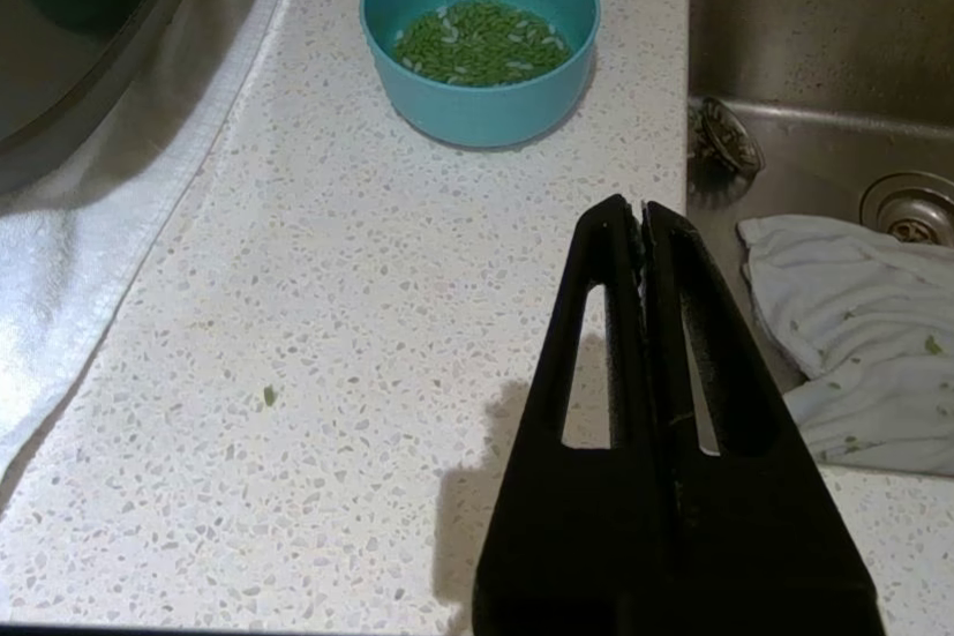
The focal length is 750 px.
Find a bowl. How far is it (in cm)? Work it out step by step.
Location: (480, 32)
Endpoints: (366, 36), (594, 36)
Span in the image = 594 − 366 = 228 px
Physical span ≈ 10.7 cm
Distance from the camera = focal length × physical span / span in the image = 750 × 10.7 / 228 = 35.2 cm
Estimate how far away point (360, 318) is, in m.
0.303
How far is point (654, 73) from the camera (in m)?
0.380
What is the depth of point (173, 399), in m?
0.281
